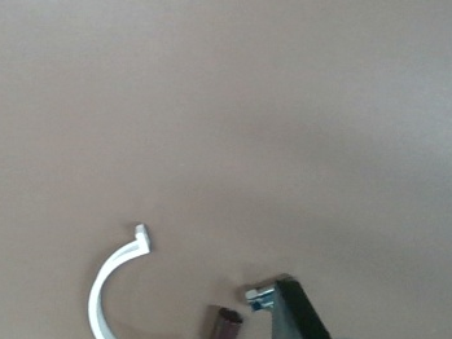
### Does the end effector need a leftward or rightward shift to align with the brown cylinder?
Right.

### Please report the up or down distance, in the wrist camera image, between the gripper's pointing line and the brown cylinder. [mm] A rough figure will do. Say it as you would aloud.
One hundred ninety-six millimetres down.

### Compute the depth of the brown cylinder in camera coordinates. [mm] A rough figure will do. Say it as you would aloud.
Five hundred fifty-nine millimetres.

